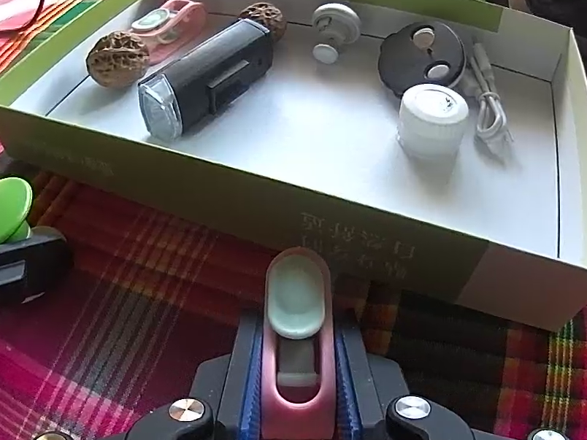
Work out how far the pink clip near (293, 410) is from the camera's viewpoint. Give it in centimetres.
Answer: 10 cm
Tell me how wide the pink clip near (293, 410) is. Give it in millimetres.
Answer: 17 mm
